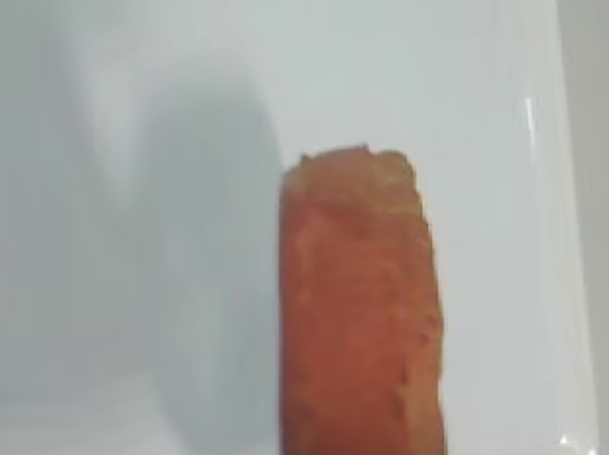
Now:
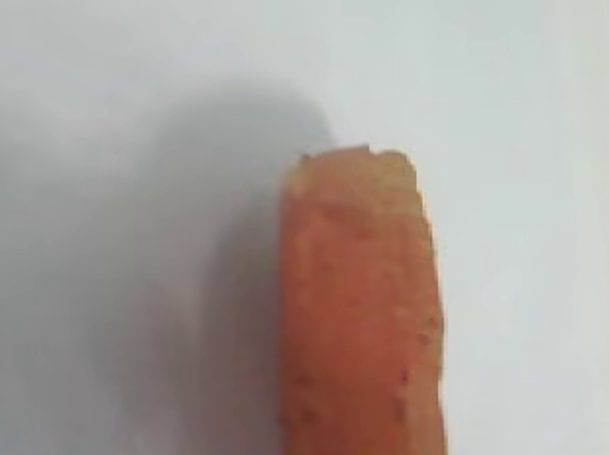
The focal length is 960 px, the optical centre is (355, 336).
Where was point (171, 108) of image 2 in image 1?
[208, 97]
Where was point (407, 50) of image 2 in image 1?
[387, 73]
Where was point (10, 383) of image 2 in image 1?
[85, 275]
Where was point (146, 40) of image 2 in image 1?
[193, 48]
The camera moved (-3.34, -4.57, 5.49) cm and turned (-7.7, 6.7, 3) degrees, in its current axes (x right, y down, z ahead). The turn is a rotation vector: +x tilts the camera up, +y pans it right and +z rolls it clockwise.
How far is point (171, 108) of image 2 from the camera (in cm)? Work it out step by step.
Match in image 1: (208, 97)
Lens distortion: small
With the camera's turn undone = (208, 97) rotated by (7.7, -6.7, -3) degrees = (64, -42)
Parallax in y = -42 − 108 = -150 px
Pixels from centre = -42 − 336 = -378 px
Depth = (focal length × move down − pixels from centre × move ahead) ÷ parallax = (960 × (-4.57) − (-378) × 5.49) ÷ (-150) = (-4387.2 − (-2075.22)) ÷ (-150) = -2311.98 ÷ (-150) = 15.4 cm
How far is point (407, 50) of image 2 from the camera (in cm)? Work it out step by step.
Match in image 1: (387, 73)
Lens distortion: small
With the camera's turn undone = (387, 73) rotated by (7.7, -6.7, -3) degrees = (255, -72)
Parallax in x = 255 − 407 = -152 px
Pixels from centre = 255 − 355 = -100 px
Depth = (focal length × move right − pixels from centre × move ahead) ÷ parallax = (960 × (-3.34) − (-100) × 5.49) ÷ (-152) = (-3206.4 − (-549)) ÷ (-152) = -2657.4 ÷ (-152) = 17.5 cm
